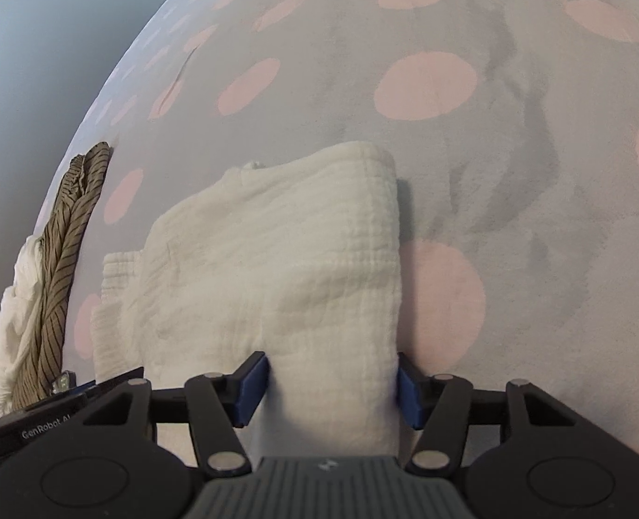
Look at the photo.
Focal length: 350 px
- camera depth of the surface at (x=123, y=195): 365 millimeters.
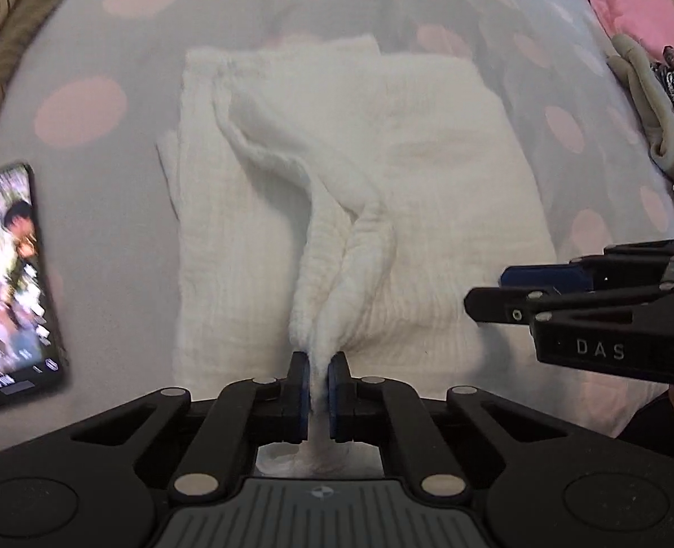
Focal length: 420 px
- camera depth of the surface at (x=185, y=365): 214 millimeters.
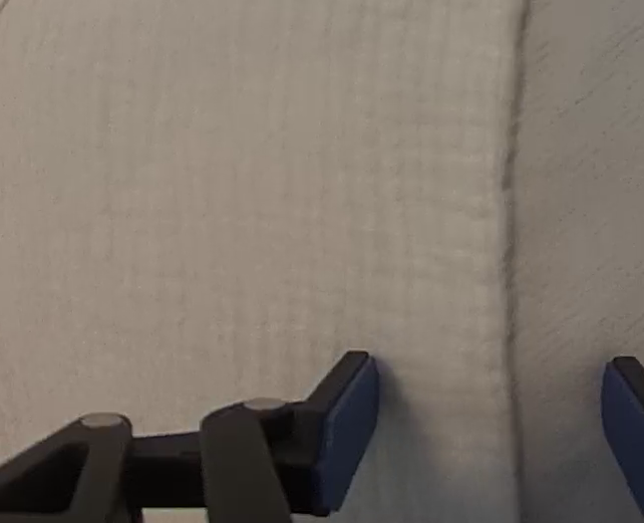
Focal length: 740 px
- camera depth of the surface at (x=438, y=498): 161 millimeters.
